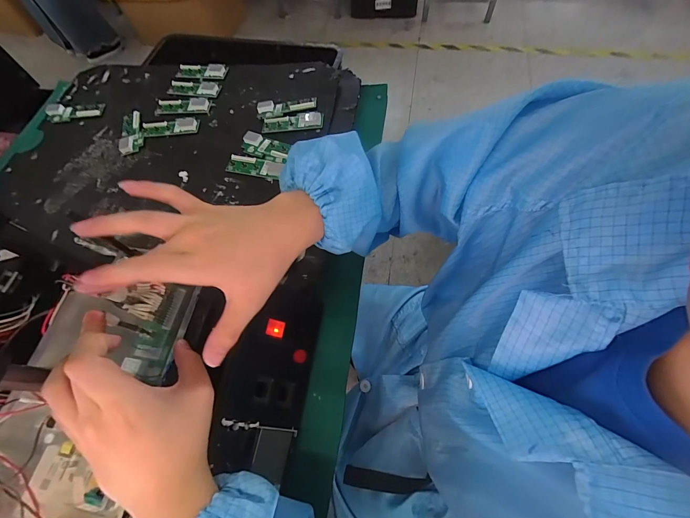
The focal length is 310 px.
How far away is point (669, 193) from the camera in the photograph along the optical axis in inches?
6.15

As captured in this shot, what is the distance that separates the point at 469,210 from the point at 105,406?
31.3 centimetres

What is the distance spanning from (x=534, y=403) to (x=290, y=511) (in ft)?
0.67

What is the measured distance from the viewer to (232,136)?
0.52 metres

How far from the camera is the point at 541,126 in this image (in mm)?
245

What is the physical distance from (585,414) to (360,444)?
0.40 m

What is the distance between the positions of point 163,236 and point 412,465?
1.477 feet

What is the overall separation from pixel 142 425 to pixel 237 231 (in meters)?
0.14

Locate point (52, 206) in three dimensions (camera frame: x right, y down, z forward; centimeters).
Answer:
(-45.7, -8.2, 49.2)

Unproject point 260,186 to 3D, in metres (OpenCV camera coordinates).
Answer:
(-0.128, -0.109, 0.475)

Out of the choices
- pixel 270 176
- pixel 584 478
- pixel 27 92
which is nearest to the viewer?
pixel 584 478

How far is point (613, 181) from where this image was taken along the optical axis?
177mm

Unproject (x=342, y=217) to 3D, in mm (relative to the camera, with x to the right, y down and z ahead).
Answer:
(-2, -35, 267)

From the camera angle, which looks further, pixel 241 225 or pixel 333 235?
pixel 333 235

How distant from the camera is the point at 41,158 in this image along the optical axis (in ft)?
1.77

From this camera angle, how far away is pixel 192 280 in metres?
0.23

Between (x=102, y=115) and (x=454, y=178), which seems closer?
(x=454, y=178)

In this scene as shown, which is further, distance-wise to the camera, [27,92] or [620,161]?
[27,92]

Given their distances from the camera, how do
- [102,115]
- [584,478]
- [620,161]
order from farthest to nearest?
1. [102,115]
2. [620,161]
3. [584,478]

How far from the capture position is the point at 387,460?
46.9 cm

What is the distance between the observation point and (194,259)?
9.23 inches

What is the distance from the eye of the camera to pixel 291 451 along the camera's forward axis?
12.91 inches

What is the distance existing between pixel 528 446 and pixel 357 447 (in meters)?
0.40
